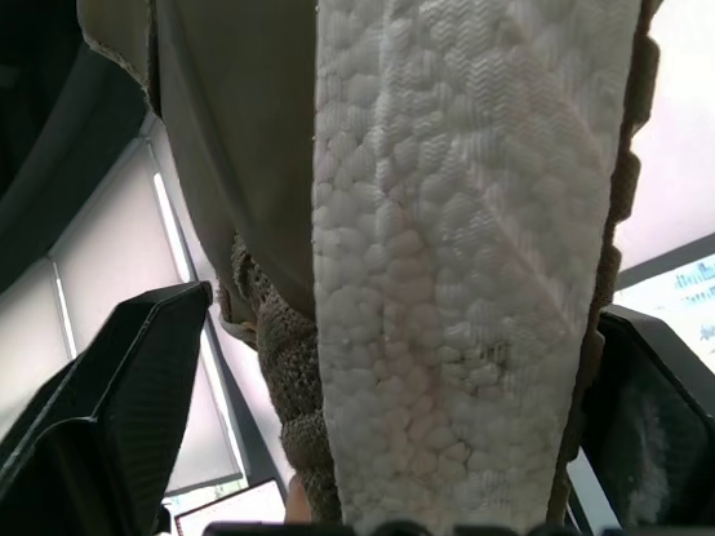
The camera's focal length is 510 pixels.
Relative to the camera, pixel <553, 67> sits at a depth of 6.3 cm.
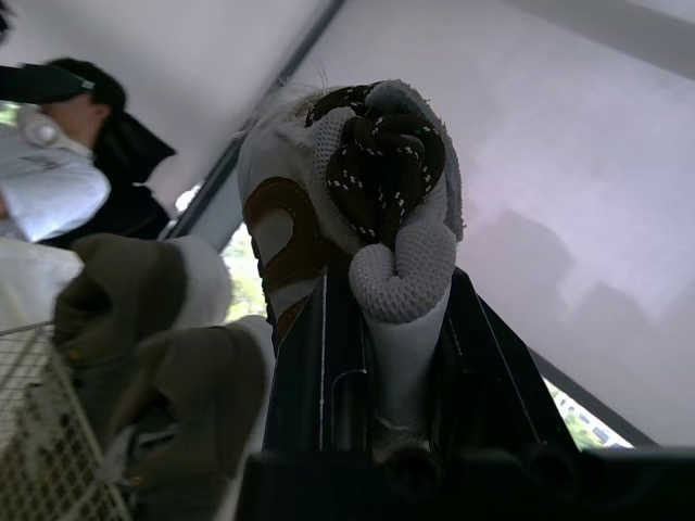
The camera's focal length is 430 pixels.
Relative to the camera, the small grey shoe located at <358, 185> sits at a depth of 8.1 cm.
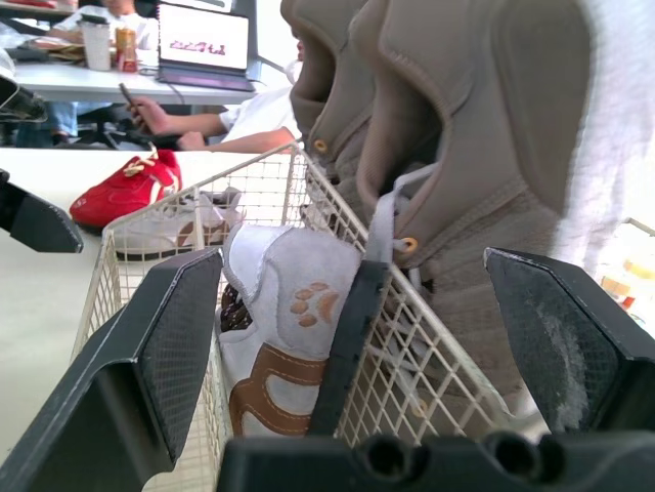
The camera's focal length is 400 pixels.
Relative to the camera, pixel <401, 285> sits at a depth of 15.8 cm.
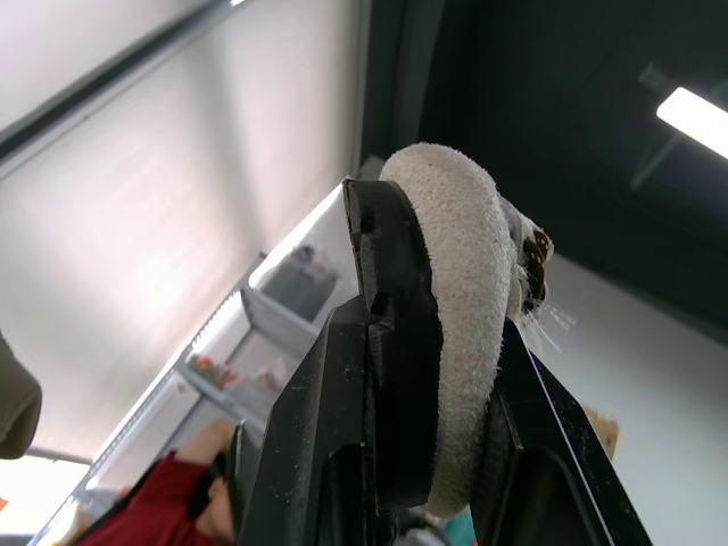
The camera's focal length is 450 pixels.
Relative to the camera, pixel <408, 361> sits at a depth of 6.8 cm.
